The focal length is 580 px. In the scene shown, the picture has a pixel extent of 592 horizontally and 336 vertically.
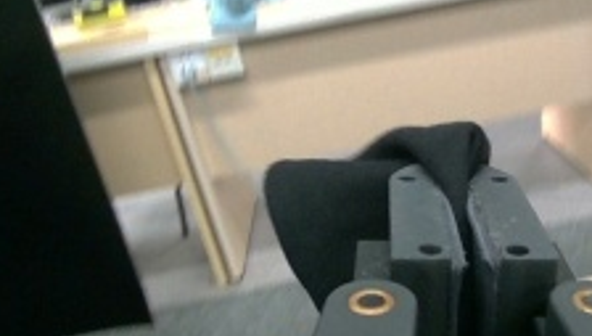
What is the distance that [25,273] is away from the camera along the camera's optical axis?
1276mm

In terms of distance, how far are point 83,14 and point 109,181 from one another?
467 mm

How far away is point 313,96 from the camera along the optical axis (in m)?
1.496

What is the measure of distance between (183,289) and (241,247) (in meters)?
0.199

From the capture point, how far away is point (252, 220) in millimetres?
1965

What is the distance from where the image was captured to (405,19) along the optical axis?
140.5 centimetres

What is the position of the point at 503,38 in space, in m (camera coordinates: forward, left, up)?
(1.422, -0.537, 0.338)

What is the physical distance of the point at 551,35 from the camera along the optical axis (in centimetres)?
142.0

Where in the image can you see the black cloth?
[339,202]

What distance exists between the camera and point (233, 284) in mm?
1694

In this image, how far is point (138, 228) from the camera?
2152 millimetres

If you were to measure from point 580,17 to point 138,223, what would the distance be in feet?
5.347

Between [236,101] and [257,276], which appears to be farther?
[257,276]

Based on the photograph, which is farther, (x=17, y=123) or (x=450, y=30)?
(x=450, y=30)

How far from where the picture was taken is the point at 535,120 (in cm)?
223.1

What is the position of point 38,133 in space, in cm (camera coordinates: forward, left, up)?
(115.3, 46.3, 6.3)

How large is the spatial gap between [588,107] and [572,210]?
1.097 feet

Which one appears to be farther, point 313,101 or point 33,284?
point 313,101
